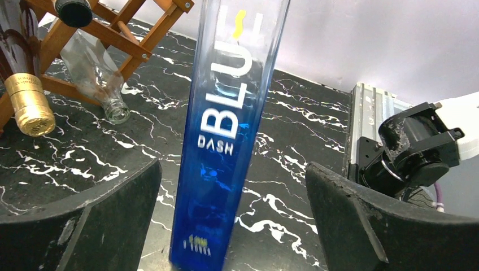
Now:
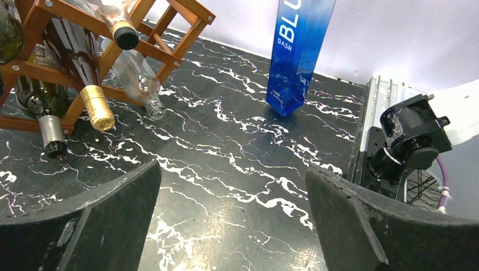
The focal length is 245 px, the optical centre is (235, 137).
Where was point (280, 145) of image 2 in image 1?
[265, 156]
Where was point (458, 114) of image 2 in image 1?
[470, 126]
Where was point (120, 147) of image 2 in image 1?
[67, 157]
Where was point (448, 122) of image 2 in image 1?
[462, 134]
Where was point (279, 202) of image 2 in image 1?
[266, 225]
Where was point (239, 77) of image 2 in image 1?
hidden
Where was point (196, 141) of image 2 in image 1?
[167, 151]
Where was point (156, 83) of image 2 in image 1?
[118, 79]
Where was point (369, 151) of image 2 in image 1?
[361, 163]
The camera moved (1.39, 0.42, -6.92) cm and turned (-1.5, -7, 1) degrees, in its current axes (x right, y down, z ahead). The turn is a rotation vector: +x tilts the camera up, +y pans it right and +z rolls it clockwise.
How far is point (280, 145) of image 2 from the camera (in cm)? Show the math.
Match in image 1: (265, 156)
Lens distortion: small
With the camera's turn undone = (265, 156) rotated by (1.5, 7, -1) degrees = (296, 149)
Parallax in x = 296 − 280 = 16 px
Pixels from centre = 296 − 235 = 61 px
Depth = (focal length × move right − pixels from centre × move ahead) / parallax = (245 × 1.39 − 61 × (-6.92)) / 16 = (340.55 − (-422.12)) / 16 = 762.67 / 16 = 47.7 cm
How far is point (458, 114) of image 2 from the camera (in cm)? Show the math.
Match in image 1: (470, 126)
Lens distortion: too large to triangulate
Depth by eye ≈ 30.7 cm
